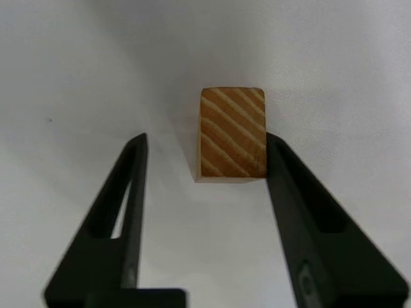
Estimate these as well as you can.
> How big is the depth gap between the triangular block at (233, 133) and the spot at (95, 266), in cm? No need to be exact. Number only.
4
> How big is the depth gap between the spot at (175, 208) and the spot at (52, 105), in cm? No need to be exact. Number only.
4
> How big is the depth gap between the spot at (201, 188) and the spot at (88, 276), in cm? No need to be exact. Number only.
8
> What's the depth to the spot at (381, 155), in cm? No need to be exact. Number only.
15
> Distance of the spot at (194, 207) from the lens, in cm? No need to be exact. Number only.
16
